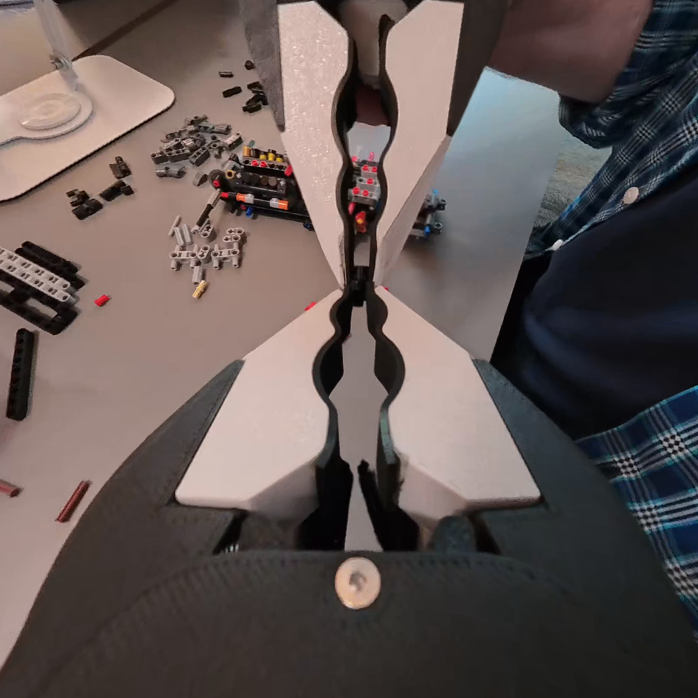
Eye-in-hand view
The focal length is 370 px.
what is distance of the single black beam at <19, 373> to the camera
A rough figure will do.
267mm
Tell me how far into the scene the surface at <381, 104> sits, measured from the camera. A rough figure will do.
174mm
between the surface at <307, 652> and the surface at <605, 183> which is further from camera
the surface at <605, 183>
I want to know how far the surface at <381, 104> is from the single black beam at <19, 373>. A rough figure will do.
297mm
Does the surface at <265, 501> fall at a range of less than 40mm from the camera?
no
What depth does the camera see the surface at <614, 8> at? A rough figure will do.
198mm
